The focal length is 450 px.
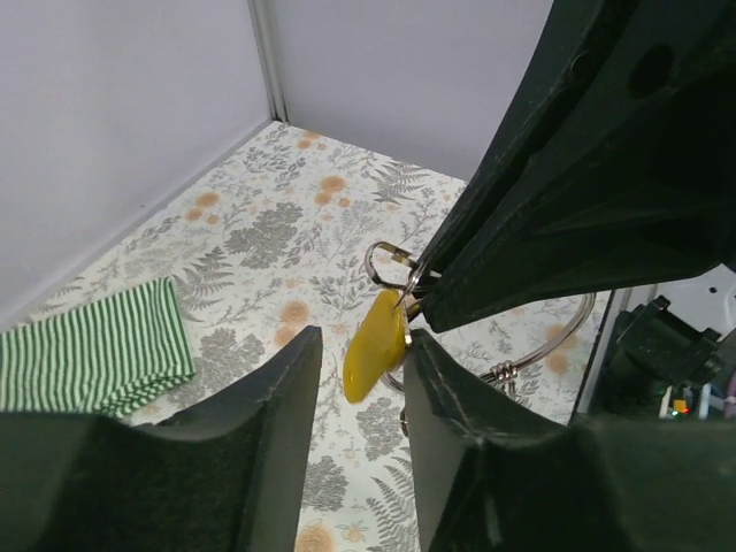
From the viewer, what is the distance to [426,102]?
0.785 meters

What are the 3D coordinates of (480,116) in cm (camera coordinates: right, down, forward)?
(18.5, -27.9, 75.2)

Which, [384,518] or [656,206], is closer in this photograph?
[656,206]

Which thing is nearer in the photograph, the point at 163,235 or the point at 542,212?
the point at 542,212

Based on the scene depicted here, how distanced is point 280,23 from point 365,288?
54.6 centimetres

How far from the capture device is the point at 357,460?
0.490 metres

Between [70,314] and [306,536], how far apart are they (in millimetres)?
442

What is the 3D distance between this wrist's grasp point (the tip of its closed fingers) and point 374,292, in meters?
0.489

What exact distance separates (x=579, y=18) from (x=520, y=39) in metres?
0.639

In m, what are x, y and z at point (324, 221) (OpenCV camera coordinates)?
(-0.075, -0.100, 0.736)

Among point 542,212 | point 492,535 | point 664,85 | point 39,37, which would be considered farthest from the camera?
point 39,37

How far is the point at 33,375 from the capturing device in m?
0.552

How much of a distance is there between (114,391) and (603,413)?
572mm

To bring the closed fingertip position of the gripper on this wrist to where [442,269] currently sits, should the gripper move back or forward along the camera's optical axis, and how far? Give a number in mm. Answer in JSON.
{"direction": "back", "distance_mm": 22}

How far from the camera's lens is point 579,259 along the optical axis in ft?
0.411

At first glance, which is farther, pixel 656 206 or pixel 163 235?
pixel 163 235

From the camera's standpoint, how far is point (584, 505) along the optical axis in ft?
0.118

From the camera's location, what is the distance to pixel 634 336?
44.3 cm

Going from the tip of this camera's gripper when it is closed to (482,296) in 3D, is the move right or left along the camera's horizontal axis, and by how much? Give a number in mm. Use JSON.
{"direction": "right", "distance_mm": 35}

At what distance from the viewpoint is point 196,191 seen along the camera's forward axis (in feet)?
2.608

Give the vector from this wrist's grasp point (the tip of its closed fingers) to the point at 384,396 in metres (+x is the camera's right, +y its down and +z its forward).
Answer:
(0.021, 0.118, 0.389)

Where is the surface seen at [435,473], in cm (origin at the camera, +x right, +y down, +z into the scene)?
(1.3, 3.9, 9.0)

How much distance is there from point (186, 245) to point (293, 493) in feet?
2.214

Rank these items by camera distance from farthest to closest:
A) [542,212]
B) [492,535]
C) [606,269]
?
[606,269] → [542,212] → [492,535]

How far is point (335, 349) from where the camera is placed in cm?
58.1

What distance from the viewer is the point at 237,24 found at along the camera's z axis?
2.621ft

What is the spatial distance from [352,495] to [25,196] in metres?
0.582
